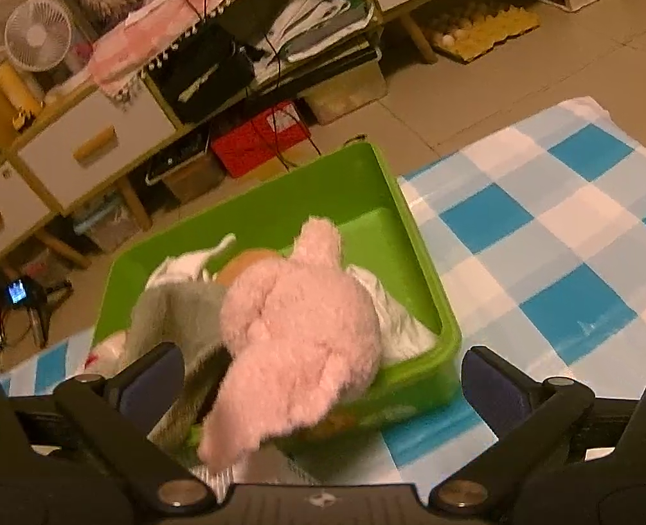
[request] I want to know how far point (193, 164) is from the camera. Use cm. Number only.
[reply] 114.1
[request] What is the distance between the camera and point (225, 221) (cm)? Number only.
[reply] 38.8
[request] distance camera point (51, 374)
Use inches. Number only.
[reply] 17.3
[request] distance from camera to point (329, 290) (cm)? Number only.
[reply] 20.4
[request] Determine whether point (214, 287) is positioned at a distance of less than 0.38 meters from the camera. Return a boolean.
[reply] True
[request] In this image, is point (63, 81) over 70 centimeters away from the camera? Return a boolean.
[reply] True
